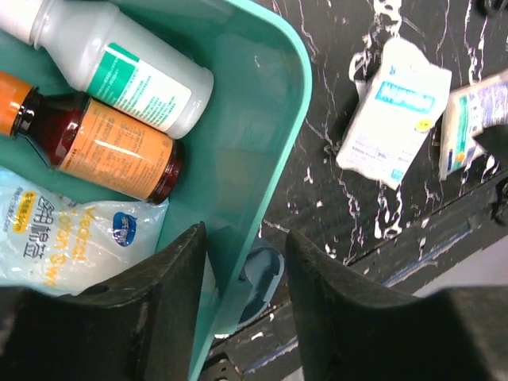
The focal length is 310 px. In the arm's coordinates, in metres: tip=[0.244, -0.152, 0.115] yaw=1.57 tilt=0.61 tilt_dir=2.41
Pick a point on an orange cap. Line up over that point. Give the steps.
Orange cap: pixel (14, 90)
Spot straight below the gripper: (191, 166)
Error right in the image ≈ -0.089 m
Error up in the image ≈ 0.063 m
Image right, in the arm's axes = (cos(yaw), sin(yaw)) = (cos(1.57), sin(1.57)) = (0.001, 1.000)
Image up, in the arm's axes = (-sin(yaw), cos(yaw)) = (-1.000, 0.001)
Move = error right × image right + error up × image up = -0.089 × (0.001, 1.000) + 0.063 × (-1.000, 0.001) = (-0.063, -0.089) m
Target = tip + move = (0.244, -0.152) + (-0.063, -0.089) = (0.181, -0.241) m
Distance to move = √((-0.063)² + (-0.089)²) = 0.109 m
Already lined up (within 0.02 m)? 0.109 ≥ 0.02, so no
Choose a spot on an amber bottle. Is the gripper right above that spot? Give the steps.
Amber bottle: pixel (85, 139)
Spot straight below the gripper: (191, 166)
Error right in the image ≈ -0.063 m
Error up in the image ≈ 0.040 m
Image right, in the arm's axes = (cos(yaw), sin(yaw)) = (cos(1.57), sin(1.57)) = (0.001, 1.000)
Image up, in the arm's axes = (-sin(yaw), cos(yaw)) = (-1.000, 0.001)
Move = error right × image right + error up × image up = -0.063 × (0.001, 1.000) + 0.040 × (-1.000, 0.001) = (-0.040, -0.063) m
Target = tip + move = (0.244, -0.152) + (-0.040, -0.063) = (0.204, -0.215) m
Distance to move = √((-0.040)² + (-0.063)²) = 0.075 m
Lined up (within 0.02 m)? 0.075 ≥ 0.02, so no
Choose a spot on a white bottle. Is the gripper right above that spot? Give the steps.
White bottle: pixel (108, 57)
Spot straight below the gripper: (191, 166)
Error right in the image ≈ -0.046 m
Error up in the image ≈ 0.077 m
Image right, in the arm's axes = (cos(yaw), sin(yaw)) = (cos(1.57), sin(1.57)) = (0.001, 1.000)
Image up, in the arm's axes = (-sin(yaw), cos(yaw)) = (-1.000, 0.001)
Move = error right × image right + error up × image up = -0.046 × (0.001, 1.000) + 0.077 × (-1.000, 0.001) = (-0.077, -0.046) m
Target = tip + move = (0.244, -0.152) + (-0.077, -0.046) = (0.167, -0.198) m
Distance to move = √((-0.077)² + (-0.046)²) = 0.090 m
Lined up (within 0.02 m)? 0.090 ≥ 0.02, so no
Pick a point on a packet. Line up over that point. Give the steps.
Packet: pixel (402, 105)
Spot straight below the gripper: (191, 166)
Error right in the image ≈ 0.180 m
Error up in the image ≈ 0.036 m
Image right, in the arm's axes = (cos(yaw), sin(yaw)) = (cos(1.57), sin(1.57)) = (0.001, 1.000)
Image up, in the arm's axes = (-sin(yaw), cos(yaw)) = (-1.000, 0.001)
Move = error right × image right + error up × image up = 0.180 × (0.001, 1.000) + 0.036 × (-1.000, 0.001) = (-0.036, 0.180) m
Target = tip + move = (0.244, -0.152) + (-0.036, 0.180) = (0.208, 0.028) m
Distance to move = √((-0.036)² + 0.180²) = 0.184 m
Already lined up (within 0.02 m)? 0.184 ≥ 0.02, so no
